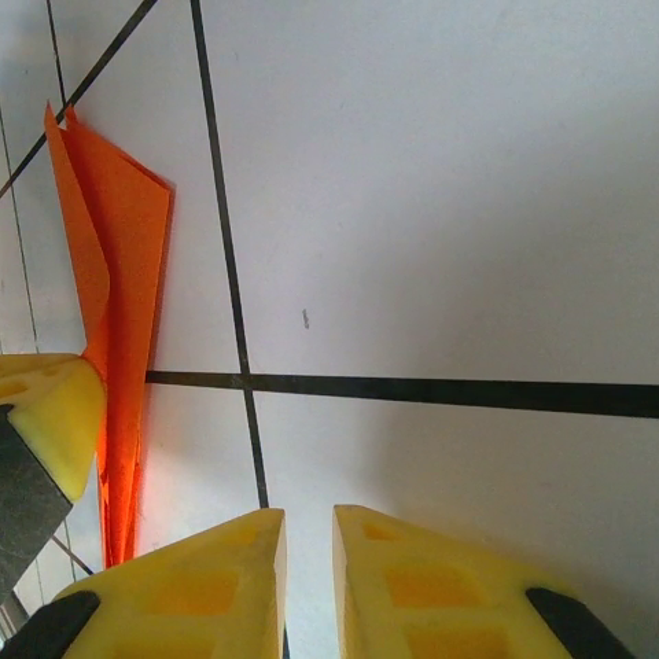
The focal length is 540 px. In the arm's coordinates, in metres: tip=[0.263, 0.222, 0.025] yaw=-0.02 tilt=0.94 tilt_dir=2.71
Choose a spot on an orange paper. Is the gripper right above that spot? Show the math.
Orange paper: pixel (114, 199)
Spot straight below the gripper: (367, 510)
Error right in the image ≈ -0.105 m
Error up in the image ≈ 0.068 m
Image right, in the arm's axes = (cos(yaw), sin(yaw)) = (cos(-0.02), sin(-0.02)) = (1.000, -0.020)
Image up, in the arm's axes = (-sin(yaw), cos(yaw)) = (0.020, 1.000)
Move = error right × image right + error up × image up = -0.105 × (1.000, -0.020) + 0.068 × (0.020, 1.000) = (-0.104, 0.070) m
Goal = tip + move = (0.263, 0.222) + (-0.104, 0.070) = (0.159, 0.292) m
Length of the move = √((-0.104)² + 0.070²) = 0.125 m
Lined up (within 0.02 m)? 0.125 ≥ 0.02, so no
